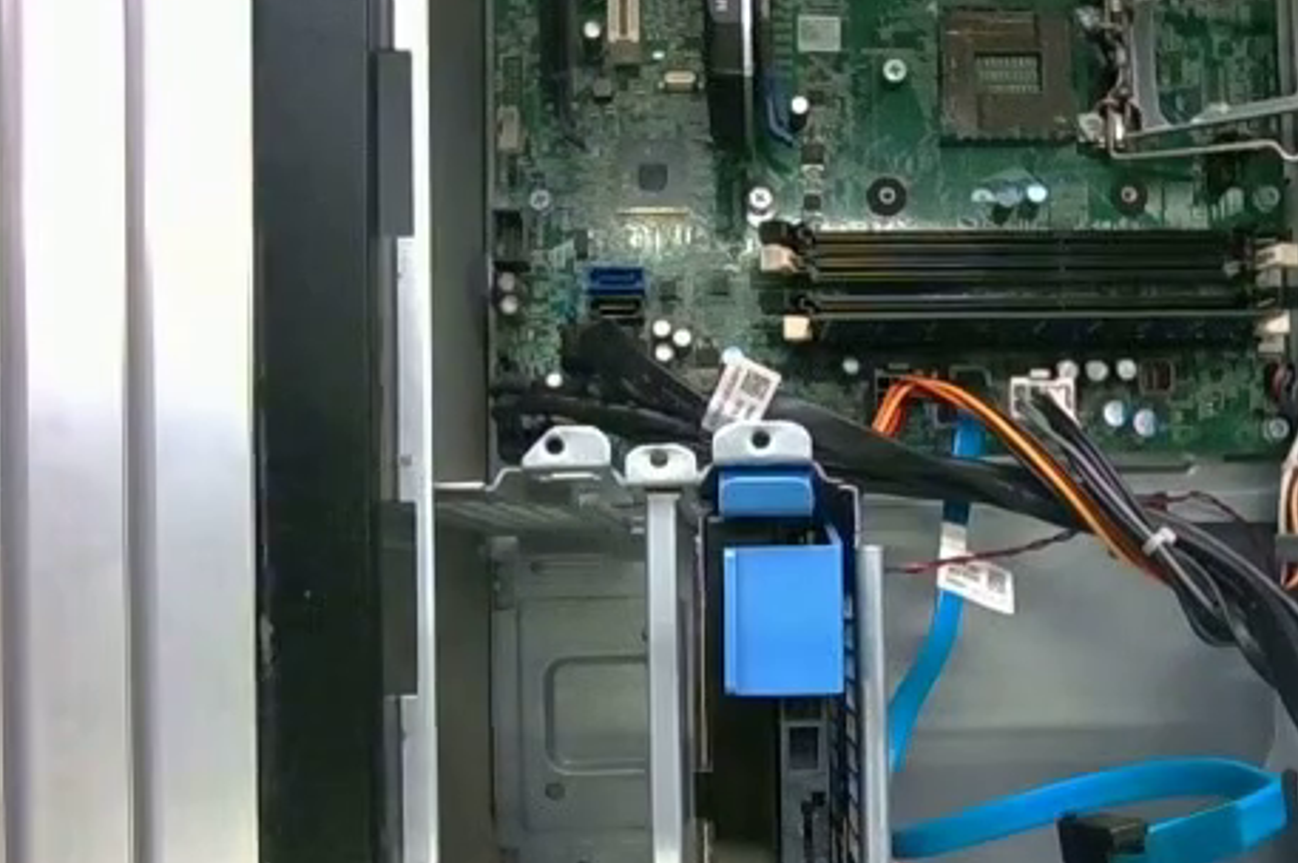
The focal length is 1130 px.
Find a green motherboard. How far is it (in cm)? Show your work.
Position in the image: (910, 146)
Opposite edges: (498, 160), (1279, 160)
Span in pixels = 1279 - 498 = 781 px
Real span ≈ 23.9 cm
Depth = focal length · real span / span in pixels = 1130 · 23.9 / 781 = 34.6 cm
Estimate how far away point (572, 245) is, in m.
0.339
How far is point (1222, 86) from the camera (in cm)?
34.7
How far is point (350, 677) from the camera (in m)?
0.179
